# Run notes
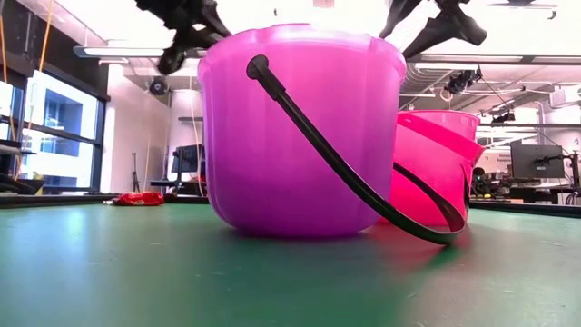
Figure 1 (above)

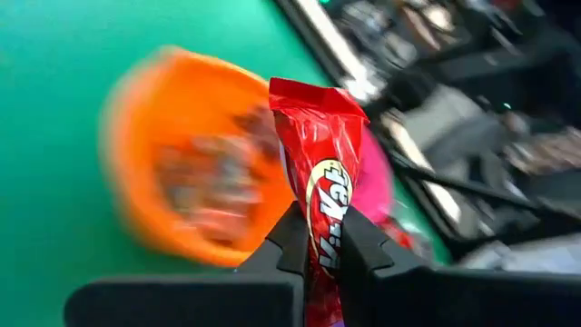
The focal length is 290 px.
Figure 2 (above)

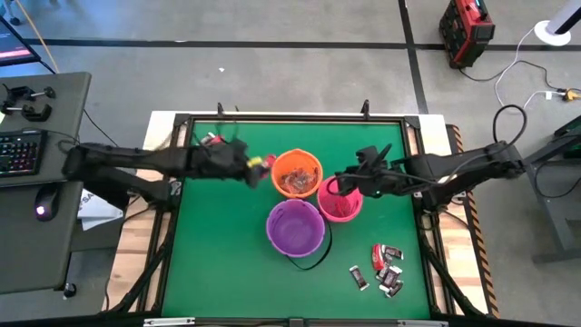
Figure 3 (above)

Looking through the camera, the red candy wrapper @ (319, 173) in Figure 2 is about 8.9 centimeters away.
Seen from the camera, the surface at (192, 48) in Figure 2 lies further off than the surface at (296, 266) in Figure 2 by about 35.4 centimeters.
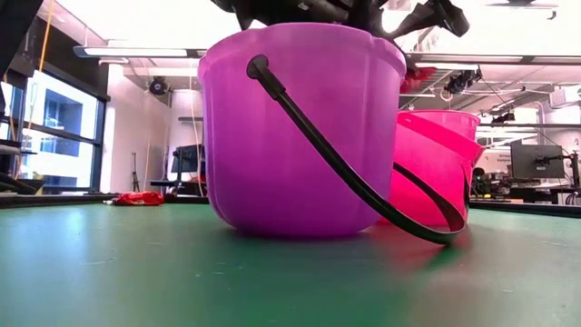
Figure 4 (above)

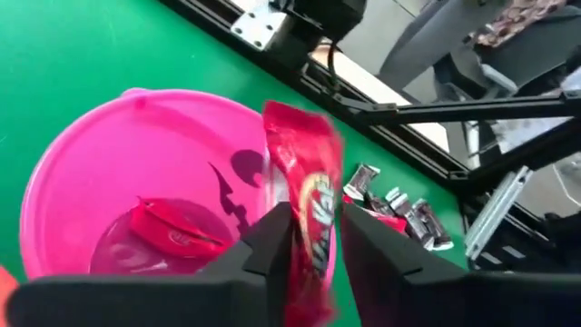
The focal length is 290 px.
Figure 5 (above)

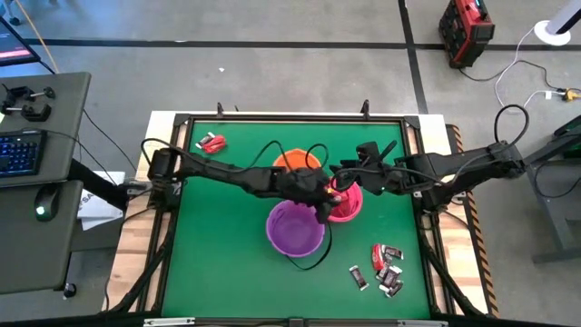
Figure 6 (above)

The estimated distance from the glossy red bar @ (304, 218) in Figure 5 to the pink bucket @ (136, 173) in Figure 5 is 14.9 centimeters.
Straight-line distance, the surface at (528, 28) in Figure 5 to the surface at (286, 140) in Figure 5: 270.5 centimeters.
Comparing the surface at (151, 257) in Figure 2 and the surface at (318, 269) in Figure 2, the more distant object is the surface at (151, 257) in Figure 2.
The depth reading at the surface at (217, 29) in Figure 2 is 46.7 centimeters.
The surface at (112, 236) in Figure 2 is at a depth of 26.7 centimeters.
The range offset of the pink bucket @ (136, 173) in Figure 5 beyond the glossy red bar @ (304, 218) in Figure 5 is 10.3 centimeters.
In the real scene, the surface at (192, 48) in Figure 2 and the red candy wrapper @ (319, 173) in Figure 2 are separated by 40.0 centimeters, point to point.
